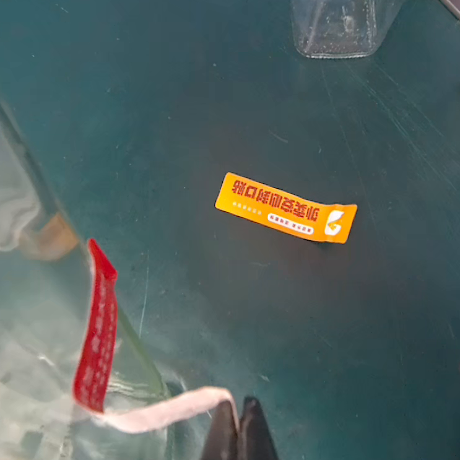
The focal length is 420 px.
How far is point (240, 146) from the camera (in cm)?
25.2
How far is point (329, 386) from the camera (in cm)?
21.5
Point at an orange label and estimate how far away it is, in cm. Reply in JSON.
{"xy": [267, 206], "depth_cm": 24.1}
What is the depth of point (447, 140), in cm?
25.1
